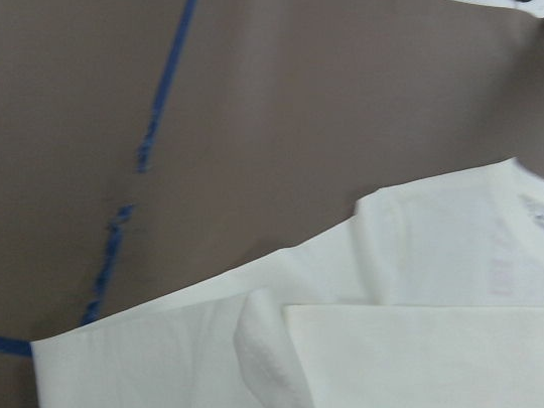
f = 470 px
(1) So how far away from us is point 226,239 in this picture? Report lengths in cm.
Solution: 37.2
(2) Need to know the nearer one: point 400,222 or point 520,47.
Solution: point 400,222
(3) what depth is point 48,59 at
Report lengths in cm.
Solution: 41.5
(4) Please compute the straight-line distance between point 172,178 and point 140,41. Report lengths in cm.
Solution: 14.2
(5) What is the Euclidean distance between point 400,222 and point 226,239? Report lengths in cm.
Solution: 14.7
